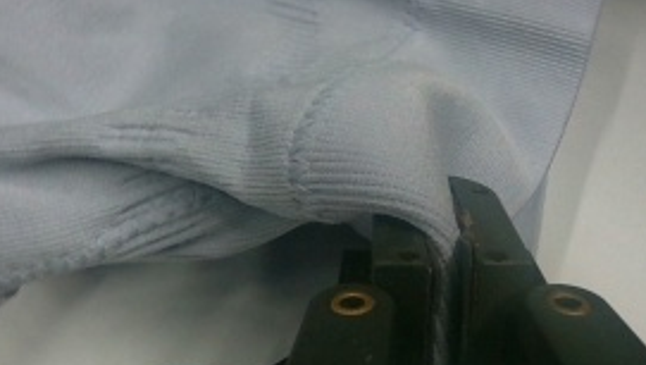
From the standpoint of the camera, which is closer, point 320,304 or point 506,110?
point 320,304

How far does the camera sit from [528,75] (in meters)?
0.163

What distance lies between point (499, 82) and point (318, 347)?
0.417 feet

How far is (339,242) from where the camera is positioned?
170 mm

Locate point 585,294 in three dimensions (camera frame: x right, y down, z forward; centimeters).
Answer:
(3.8, 1.6, 7.1)

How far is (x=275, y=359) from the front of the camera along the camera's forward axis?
153 millimetres

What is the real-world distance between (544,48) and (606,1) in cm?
8.1

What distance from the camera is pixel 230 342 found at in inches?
6.18

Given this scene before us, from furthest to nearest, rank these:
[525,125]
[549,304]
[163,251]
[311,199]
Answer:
1. [525,125]
2. [163,251]
3. [311,199]
4. [549,304]

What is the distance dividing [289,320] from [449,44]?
104 mm

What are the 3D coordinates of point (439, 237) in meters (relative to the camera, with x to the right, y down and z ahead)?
(0.021, 0.010, 0.091)

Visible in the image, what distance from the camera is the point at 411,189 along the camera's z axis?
93 millimetres

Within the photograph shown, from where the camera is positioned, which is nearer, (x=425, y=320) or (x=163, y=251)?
(x=425, y=320)

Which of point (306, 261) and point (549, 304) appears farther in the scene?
point (306, 261)

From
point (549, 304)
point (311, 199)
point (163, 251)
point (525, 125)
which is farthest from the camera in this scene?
point (525, 125)

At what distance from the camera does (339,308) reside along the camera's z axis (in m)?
0.073

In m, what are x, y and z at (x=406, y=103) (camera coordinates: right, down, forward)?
(0.017, -0.015, 0.102)

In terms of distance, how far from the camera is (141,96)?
169 mm

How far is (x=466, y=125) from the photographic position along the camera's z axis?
13.3 centimetres

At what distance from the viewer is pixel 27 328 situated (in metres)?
0.168

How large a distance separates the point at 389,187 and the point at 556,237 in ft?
0.310

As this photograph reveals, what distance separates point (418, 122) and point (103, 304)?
121mm

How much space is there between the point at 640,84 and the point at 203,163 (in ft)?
0.553
